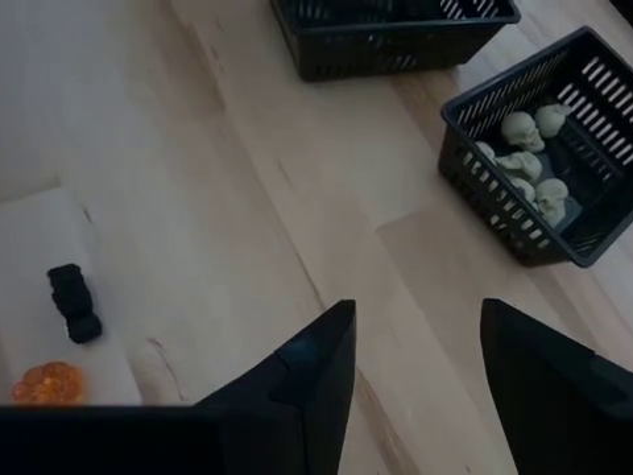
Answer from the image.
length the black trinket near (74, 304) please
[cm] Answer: 3.6 centimeters
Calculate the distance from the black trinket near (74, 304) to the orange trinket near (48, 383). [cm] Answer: 3.4 centimeters
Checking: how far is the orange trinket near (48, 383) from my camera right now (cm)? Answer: 17.8 centimeters
